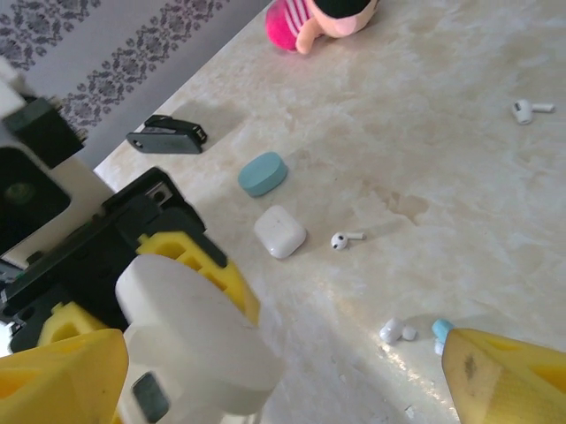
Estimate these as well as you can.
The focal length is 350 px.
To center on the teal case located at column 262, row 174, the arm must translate left.
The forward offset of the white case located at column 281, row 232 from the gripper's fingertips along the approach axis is 24.8 centimetres.
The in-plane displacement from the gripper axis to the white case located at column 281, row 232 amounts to 0.1 centimetres left and 10.0 centimetres down.
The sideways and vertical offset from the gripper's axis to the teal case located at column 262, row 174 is 2.4 centimetres left and 6.3 centimetres down.
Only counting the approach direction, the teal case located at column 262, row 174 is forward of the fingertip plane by 32.3 centimetres.
